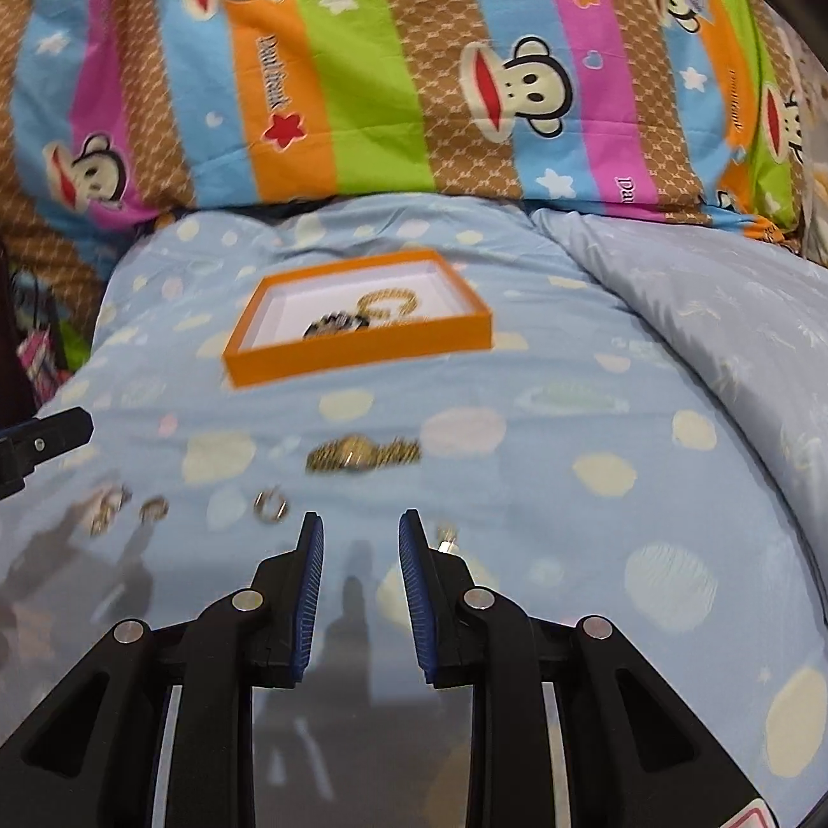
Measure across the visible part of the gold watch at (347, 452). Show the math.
Real span ≈ 6.3 cm
Edge pixels: (308, 454), (420, 450)
Apparent span = √((420 - 308)² + (454 - 450)²) = 112 px
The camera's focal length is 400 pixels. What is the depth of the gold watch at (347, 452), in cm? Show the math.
Depth = focal length · real span / apparent span = 400 · 6.3 / 112 = 22.5 cm
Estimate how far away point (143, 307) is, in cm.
61.7
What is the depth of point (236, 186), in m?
0.552
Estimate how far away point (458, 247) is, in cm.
43.7
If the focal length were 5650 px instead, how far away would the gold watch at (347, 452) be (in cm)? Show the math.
Depth = focal length · real span / apparent span = 5650 · 6.3 / 112 = 317.8 cm
